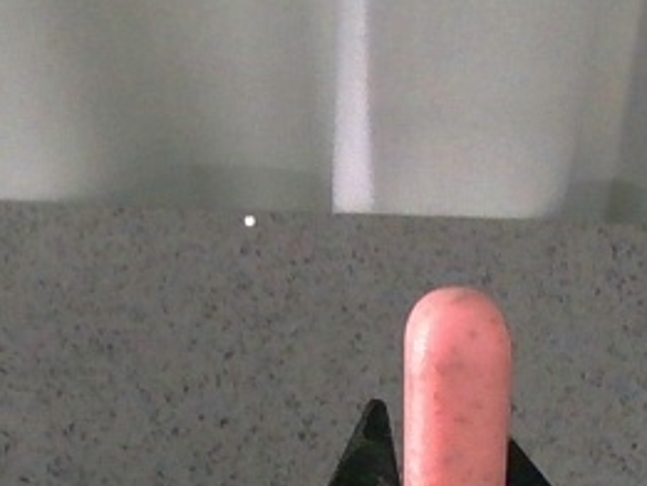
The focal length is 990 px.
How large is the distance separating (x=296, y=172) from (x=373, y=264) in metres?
0.072

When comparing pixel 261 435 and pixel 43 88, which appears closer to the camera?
pixel 261 435

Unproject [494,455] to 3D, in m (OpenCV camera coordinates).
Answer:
(0.013, 0.016, 0.076)

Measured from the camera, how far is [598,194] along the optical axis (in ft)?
1.289

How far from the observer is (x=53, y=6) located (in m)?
0.349

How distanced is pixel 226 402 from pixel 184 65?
0.458 feet

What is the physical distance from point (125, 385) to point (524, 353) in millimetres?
135

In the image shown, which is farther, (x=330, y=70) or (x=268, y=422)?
(x=330, y=70)

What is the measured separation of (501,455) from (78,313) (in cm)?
30.1

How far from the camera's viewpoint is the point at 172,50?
15.14 inches

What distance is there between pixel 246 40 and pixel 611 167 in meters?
0.151

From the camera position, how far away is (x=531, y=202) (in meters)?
0.385

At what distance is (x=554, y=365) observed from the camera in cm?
33.1

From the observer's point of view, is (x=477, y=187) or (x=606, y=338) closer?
(x=606, y=338)

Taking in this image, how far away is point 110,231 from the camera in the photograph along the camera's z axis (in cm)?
38.9

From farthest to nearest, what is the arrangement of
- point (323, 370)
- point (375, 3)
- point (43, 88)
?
point (43, 88) > point (323, 370) > point (375, 3)

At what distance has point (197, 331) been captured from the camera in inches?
13.81

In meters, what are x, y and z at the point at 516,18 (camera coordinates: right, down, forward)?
(0.063, -0.073, 0.319)

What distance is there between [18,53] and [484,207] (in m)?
0.185

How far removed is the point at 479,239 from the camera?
1.224ft

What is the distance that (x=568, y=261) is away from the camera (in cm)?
36.3

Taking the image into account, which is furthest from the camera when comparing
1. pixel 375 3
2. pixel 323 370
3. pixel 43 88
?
pixel 43 88

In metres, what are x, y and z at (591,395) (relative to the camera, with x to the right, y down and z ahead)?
(0.087, 0.049, 0.322)
